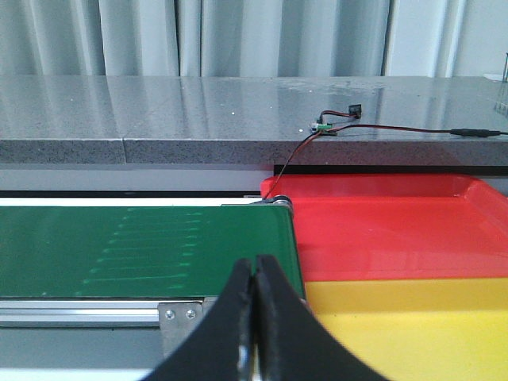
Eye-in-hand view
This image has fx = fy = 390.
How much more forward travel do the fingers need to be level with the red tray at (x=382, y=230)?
35.4 centimeters ahead.
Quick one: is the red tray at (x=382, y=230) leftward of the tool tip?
No
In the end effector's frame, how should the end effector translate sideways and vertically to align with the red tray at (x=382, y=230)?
The gripper should go 16.2 centimeters right and 16.5 centimeters down.
